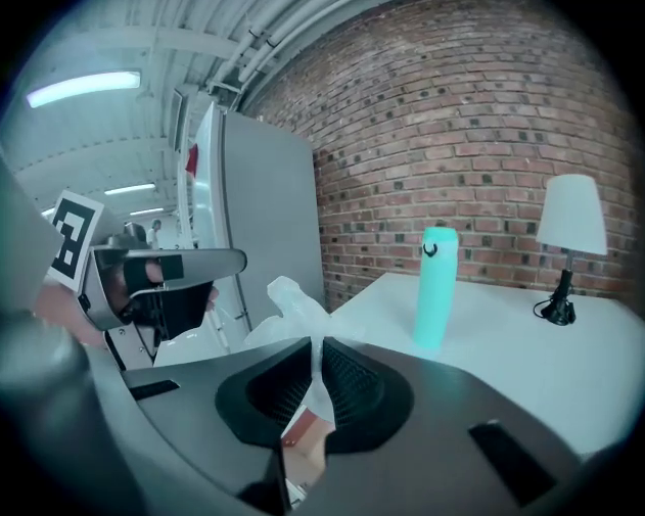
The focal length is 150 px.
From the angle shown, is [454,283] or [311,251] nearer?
[454,283]

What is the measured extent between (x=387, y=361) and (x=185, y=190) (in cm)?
115.6

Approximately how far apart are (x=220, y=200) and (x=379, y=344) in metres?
0.616

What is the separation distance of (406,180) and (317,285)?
68.9 centimetres

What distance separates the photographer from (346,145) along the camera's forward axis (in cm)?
70.3

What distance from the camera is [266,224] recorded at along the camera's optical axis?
0.603 meters

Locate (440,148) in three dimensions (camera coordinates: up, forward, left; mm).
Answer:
(434, 450, -463)

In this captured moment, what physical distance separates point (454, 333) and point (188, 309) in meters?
0.465

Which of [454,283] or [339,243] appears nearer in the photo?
[454,283]

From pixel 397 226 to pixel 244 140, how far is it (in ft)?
2.388

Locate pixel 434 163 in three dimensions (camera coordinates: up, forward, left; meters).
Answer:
(0.375, 0.481, -0.445)

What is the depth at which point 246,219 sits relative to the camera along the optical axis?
0.536 meters

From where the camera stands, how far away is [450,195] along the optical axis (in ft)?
1.560

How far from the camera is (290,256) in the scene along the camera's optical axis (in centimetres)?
71.1

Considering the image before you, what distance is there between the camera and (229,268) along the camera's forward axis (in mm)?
132

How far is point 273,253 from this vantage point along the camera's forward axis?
2.096 feet

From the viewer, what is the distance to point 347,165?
0.728 metres

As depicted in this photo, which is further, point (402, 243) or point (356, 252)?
point (356, 252)

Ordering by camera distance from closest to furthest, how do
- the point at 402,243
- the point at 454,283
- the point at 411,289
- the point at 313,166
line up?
1. the point at 454,283
2. the point at 411,289
3. the point at 402,243
4. the point at 313,166

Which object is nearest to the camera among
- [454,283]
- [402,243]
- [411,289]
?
[454,283]

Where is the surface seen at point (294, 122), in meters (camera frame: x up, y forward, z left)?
(0.958, 0.879, 0.193)

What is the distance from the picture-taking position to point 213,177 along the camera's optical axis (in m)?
0.419

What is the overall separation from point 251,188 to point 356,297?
55.5cm
